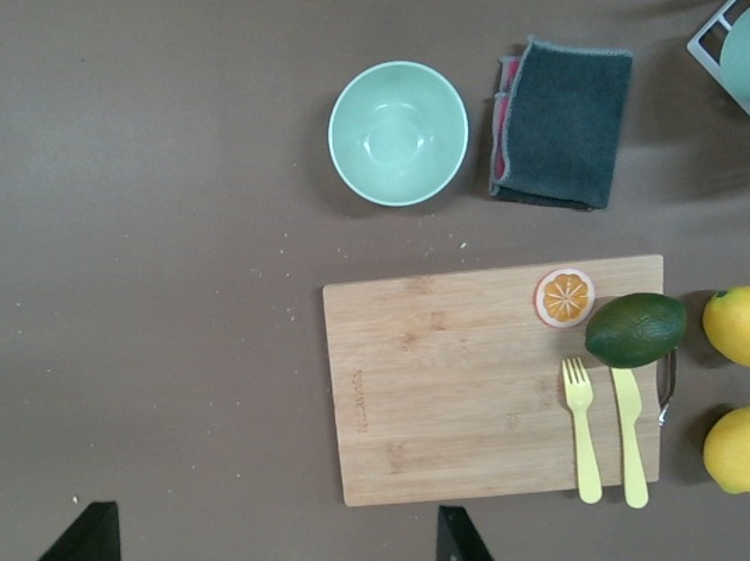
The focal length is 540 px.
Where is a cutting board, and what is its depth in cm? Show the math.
Pixel: (447, 385)
Opposite edges: (492, 269), (512, 493)
Span in the image = √((512 - 492)² + (493 - 269)²) = 225 px
Physical span ≈ 23.7 cm
Depth = focal length × physical span / span in the image = 540 × 23.7 / 225 = 56.9 cm
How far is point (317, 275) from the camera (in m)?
0.545
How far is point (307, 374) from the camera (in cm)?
56.5
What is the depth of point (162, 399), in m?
0.577
